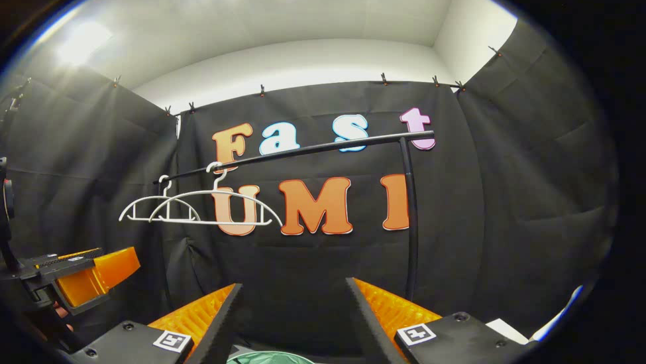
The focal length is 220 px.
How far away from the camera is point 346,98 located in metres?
1.207

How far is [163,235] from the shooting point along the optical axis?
3.305ft

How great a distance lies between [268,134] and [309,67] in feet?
3.737

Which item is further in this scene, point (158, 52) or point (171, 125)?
point (158, 52)

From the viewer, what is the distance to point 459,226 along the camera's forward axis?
100.2 centimetres

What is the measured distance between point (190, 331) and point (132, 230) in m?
1.176

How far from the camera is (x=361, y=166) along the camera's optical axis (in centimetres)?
111.5

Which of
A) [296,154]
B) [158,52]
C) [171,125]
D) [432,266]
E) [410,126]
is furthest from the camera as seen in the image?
[158,52]

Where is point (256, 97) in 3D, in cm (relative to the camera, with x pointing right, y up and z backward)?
(-43.2, 66.6, -129.8)

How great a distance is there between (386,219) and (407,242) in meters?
0.181

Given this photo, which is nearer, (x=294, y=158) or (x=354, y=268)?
(x=354, y=268)

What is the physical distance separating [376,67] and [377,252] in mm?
1841

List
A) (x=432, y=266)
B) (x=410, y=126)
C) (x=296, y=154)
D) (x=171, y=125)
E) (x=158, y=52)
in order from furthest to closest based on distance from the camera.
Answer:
(x=158, y=52) → (x=171, y=125) → (x=410, y=126) → (x=432, y=266) → (x=296, y=154)

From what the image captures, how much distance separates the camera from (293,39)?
1.884 m

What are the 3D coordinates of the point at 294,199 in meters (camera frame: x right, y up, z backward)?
(-0.152, -0.105, -1.129)

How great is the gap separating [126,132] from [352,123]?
1.339m

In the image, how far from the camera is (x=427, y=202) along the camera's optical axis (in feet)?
3.440

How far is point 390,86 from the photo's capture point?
119.5 centimetres

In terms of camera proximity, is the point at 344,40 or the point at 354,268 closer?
the point at 354,268

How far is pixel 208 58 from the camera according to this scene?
195.2cm

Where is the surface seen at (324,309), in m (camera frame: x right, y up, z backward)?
(0.038, -0.792, -0.980)

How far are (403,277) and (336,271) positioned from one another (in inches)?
14.86

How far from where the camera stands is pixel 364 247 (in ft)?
3.412
